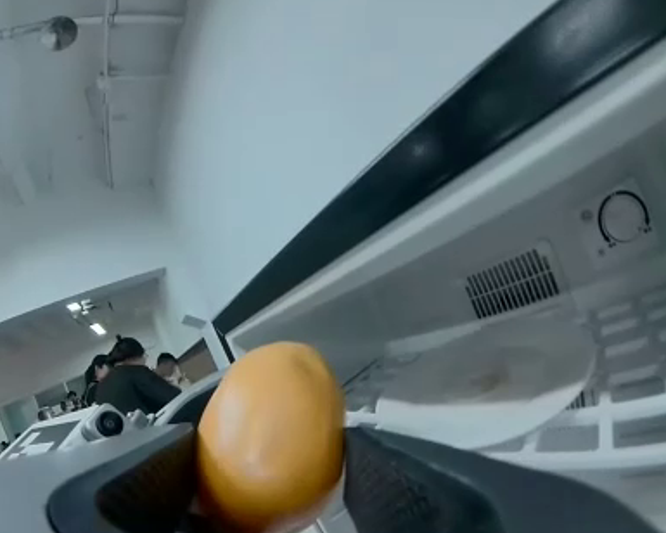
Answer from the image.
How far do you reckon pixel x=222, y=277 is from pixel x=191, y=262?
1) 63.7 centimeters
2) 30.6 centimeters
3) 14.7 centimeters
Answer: 1
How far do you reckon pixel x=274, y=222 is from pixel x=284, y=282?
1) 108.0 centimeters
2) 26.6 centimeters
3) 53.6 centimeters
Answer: 1
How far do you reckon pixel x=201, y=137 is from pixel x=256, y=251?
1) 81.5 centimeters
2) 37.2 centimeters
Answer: 1
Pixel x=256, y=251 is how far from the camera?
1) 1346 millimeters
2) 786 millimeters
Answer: 1
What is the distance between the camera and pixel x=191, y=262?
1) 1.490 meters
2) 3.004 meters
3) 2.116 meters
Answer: 3
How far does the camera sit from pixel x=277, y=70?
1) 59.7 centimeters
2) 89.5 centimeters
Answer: 2
